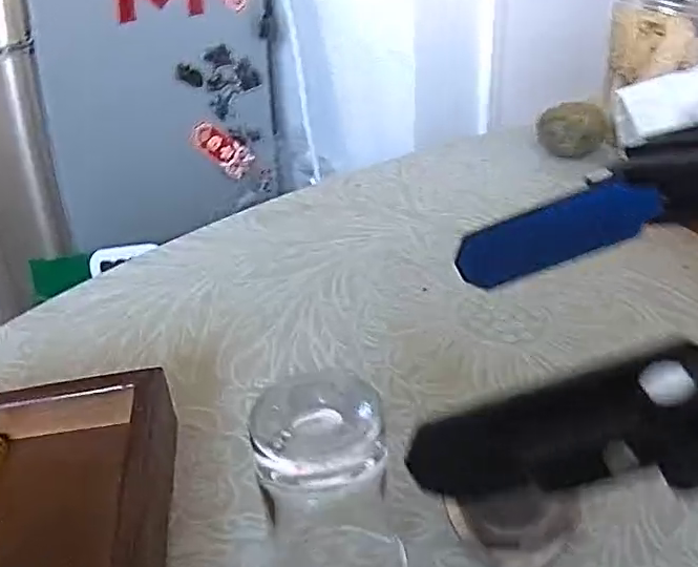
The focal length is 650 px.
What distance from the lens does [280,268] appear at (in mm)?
343

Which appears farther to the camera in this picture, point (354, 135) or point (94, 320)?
point (354, 135)

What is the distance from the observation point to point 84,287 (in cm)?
34.4

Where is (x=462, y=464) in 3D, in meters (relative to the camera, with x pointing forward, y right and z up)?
(0.106, 0.019, -0.031)

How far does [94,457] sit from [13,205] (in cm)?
71.4

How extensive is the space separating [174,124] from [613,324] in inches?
27.85

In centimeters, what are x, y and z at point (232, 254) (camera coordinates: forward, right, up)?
(36.0, -6.5, 1.8)

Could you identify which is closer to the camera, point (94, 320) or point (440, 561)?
point (440, 561)

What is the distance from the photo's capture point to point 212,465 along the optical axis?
22.1 centimetres

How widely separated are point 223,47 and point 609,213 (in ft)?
2.63

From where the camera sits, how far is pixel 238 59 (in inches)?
34.95

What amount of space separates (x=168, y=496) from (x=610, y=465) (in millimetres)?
158

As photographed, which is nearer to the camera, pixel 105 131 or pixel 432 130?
pixel 105 131

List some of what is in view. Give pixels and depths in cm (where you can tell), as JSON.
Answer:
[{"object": "upturned clear glass", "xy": [318, 485]}, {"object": "jar", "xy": [661, 35], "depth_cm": 46.1}, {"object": "fridge", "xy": [136, 15], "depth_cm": 74.6}, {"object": "wooden tray", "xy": [136, 485], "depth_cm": 17.9}]

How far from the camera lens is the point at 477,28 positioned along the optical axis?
0.90m

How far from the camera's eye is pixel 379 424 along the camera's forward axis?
148 millimetres

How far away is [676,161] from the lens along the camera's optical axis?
150mm

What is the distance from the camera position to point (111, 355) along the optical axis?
283 mm
